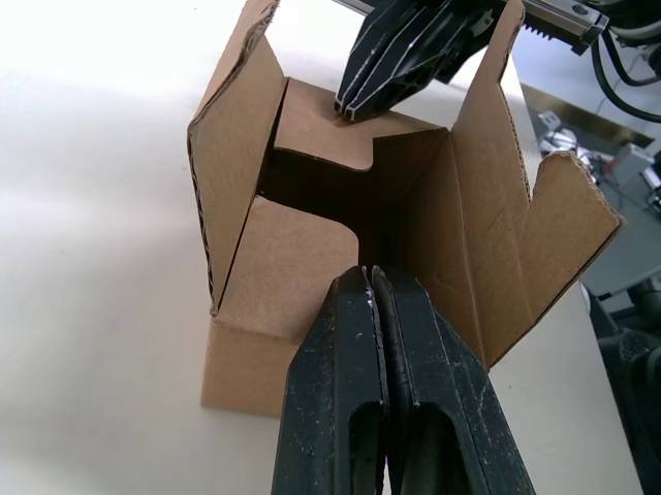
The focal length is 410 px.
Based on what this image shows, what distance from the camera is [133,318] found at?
135 millimetres

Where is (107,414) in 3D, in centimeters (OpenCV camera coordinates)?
(-6.4, 4.8, 11.6)

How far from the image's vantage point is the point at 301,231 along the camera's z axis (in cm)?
10.7

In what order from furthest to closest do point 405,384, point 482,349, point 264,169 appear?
point 264,169
point 482,349
point 405,384

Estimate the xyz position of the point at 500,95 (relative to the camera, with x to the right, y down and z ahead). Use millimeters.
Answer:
(44, -39, 105)

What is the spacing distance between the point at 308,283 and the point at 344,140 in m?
0.054

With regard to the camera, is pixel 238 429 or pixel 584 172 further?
pixel 238 429

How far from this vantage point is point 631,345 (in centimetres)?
29.4

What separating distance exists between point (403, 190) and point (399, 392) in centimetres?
10.9

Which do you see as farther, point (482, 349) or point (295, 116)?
point (295, 116)

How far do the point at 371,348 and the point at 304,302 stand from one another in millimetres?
34

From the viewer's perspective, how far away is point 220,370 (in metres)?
0.101

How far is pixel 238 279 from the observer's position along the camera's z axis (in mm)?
92

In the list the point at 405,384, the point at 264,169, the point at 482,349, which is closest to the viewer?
the point at 405,384

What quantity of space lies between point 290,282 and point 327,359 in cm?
3.6

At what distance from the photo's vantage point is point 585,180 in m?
0.065

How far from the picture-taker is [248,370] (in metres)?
0.100

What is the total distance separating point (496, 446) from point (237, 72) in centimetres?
7.5

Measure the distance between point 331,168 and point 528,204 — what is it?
72 millimetres

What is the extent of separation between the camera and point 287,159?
127 mm

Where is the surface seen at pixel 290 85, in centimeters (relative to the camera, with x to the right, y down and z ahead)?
(-1.4, -5.5, 13.8)

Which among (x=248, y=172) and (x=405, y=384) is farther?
(x=248, y=172)

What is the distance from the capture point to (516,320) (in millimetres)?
78
